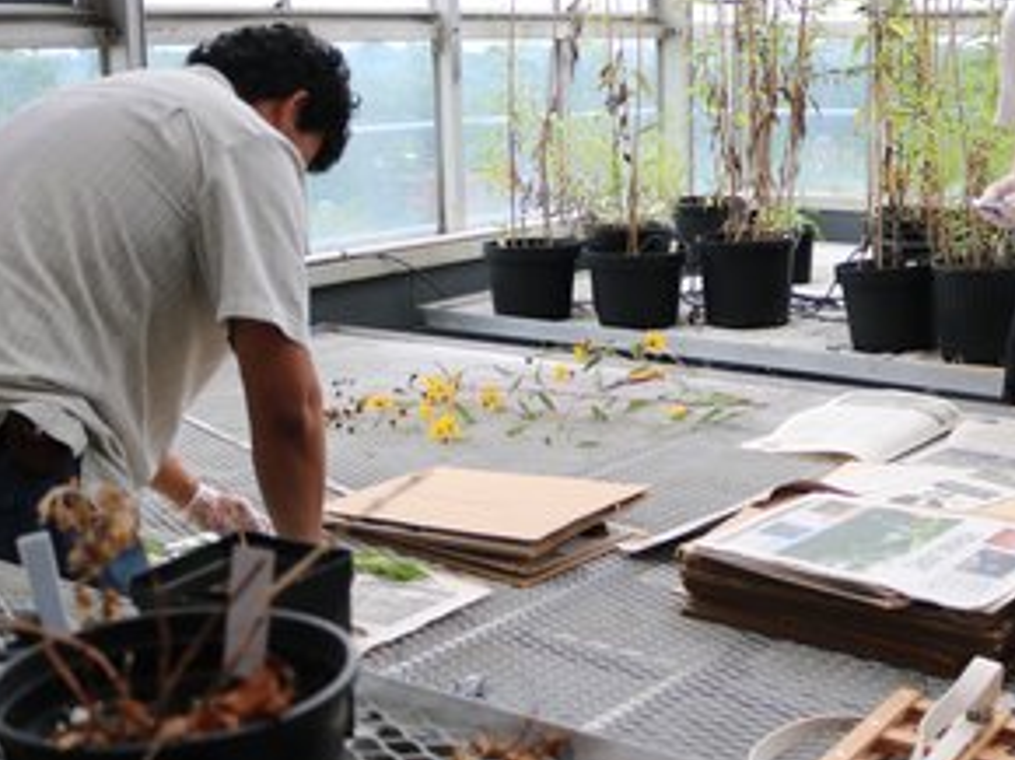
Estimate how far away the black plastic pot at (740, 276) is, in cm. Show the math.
Opposite edges: (702, 283), (792, 283)
Physical span ≈ 28.3 cm
Span in the image = 792 - 702 = 90 px
Focal length ≈ 1570 px
Distance from the camera = focal length * physical span / span in the image = 1570 * 28.3 / 90 = 493.7 cm
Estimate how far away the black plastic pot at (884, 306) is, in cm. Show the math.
Opposite edges: (836, 280), (933, 280)
Physical span ≈ 28.3 cm
Span in the image = 933 - 836 = 97 px
Distance from the camera = focal length * physical span / span in the image = 1570 * 28.3 / 97 = 458.1 cm
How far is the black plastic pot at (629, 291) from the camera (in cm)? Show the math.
Opposite edges: (590, 289), (680, 289)
Physical span ≈ 28.7 cm
Span in the image = 680 - 590 = 90 px
Distance from the camera = focal length * physical span / span in the image = 1570 * 28.7 / 90 = 500.7 cm
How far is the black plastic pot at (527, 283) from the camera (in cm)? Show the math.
Opposite edges: (485, 255), (580, 255)
Physical span ≈ 31.2 cm
Span in the image = 580 - 485 = 95 px
Distance from the camera = focal length * physical span / span in the image = 1570 * 31.2 / 95 = 515.6 cm
